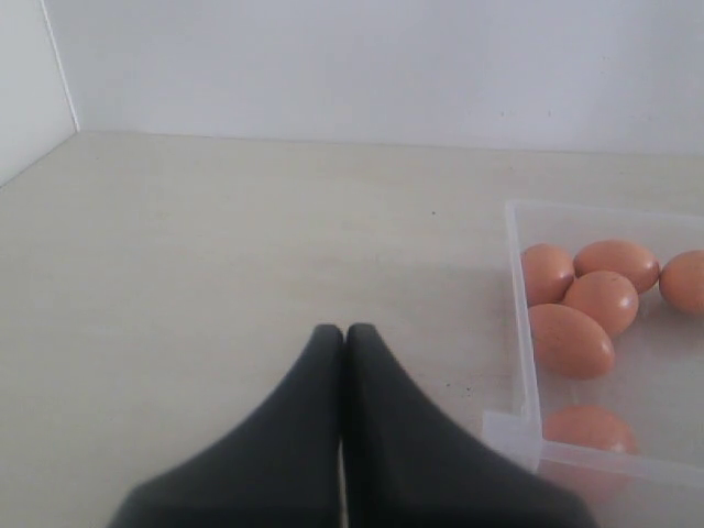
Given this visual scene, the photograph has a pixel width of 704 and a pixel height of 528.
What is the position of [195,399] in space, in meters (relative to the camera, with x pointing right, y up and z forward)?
(-0.099, -0.102, 0.347)

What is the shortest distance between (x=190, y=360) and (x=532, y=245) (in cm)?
25.9

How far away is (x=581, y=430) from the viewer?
11.27 inches

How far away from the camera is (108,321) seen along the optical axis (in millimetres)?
412

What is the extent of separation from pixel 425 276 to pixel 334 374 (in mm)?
367

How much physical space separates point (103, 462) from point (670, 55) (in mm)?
636

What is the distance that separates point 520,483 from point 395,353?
12.67 inches

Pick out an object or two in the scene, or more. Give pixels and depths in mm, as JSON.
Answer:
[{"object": "pale tabletop", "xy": [220, 241], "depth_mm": 506}]

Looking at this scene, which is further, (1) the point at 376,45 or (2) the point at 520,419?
(1) the point at 376,45

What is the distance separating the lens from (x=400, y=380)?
9.1 centimetres

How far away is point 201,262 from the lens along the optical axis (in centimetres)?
47.7

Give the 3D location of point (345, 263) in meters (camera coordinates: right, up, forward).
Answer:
(-0.004, -0.021, 0.471)

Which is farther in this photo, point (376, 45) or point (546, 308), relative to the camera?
point (376, 45)

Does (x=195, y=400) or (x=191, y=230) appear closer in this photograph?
(x=195, y=400)

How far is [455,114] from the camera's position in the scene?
0.651 m

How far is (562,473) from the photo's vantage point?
23.5 cm

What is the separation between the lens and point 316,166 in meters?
0.642

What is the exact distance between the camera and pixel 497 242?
496 millimetres
